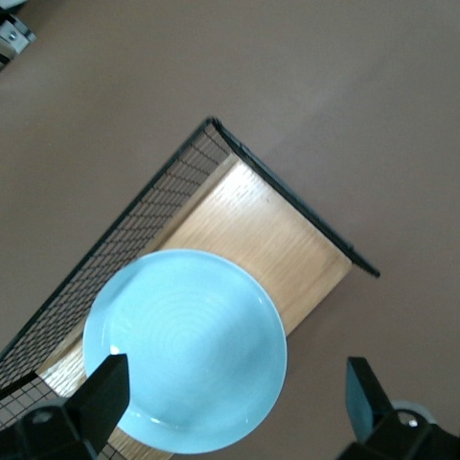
Counting only the direction the gripper points, the plate at column 184, row 350 is ahead of the jaw tips by 17 cm.
The left/right displacement of the plate at column 184, row 350 relative to the tool tip is 6 cm left.
